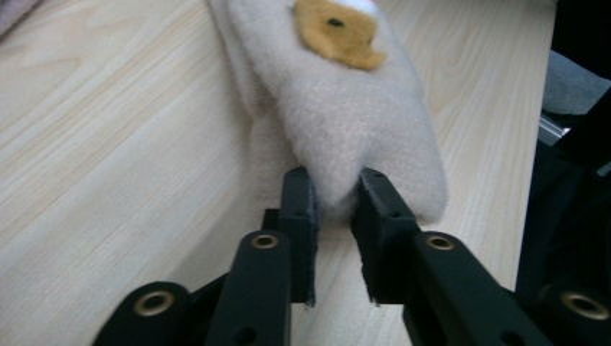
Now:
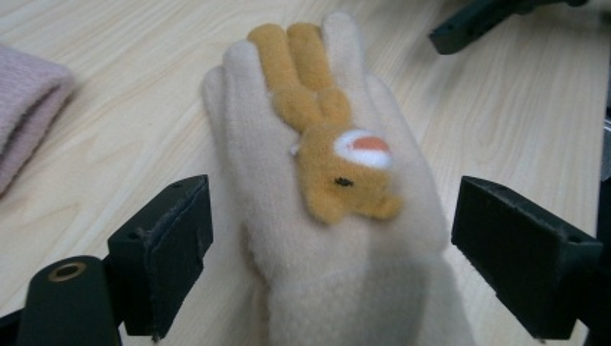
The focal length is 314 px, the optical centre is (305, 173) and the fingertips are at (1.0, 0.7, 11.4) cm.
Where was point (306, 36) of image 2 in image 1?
out of view
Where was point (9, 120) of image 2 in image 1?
out of view
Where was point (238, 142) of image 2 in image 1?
[240, 0]
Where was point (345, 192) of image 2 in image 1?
[336, 33]
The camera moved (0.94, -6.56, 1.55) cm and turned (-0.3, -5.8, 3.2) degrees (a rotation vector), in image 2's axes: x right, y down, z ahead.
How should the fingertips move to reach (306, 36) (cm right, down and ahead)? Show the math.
Match in image 1: out of view, so can't triangulate
Depth by eye ≈ 17.2 cm
Right of the camera = (x - centre x) * depth / focal length = (306 - 305) * 17.2 / 314 = 0.1 cm
Down from the camera = (y - centre y) * depth / focal length = (36 - 173) * 17.2 / 314 = -7.5 cm
Offset = (right, down, depth) - fingertips = (0.1, -7.5, 17.2) - (1.0, 0.7, 11.4) = (-0.9, -8.2, 5.8) cm
Between the fingers? no
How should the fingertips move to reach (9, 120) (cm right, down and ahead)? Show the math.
Match in image 1: out of view, so can't triangulate
Depth by eye ≈ 14.0 cm
Right of the camera ≈ -13.4 cm
Down from the camera ≈ -2.4 cm
Offset = (right, down, depth) - fingertips = (-13.4, -2.4, 14.0) - (1.0, 0.7, 11.4) = (-14.4, -3.1, 2.6) cm
Between the fingers? no
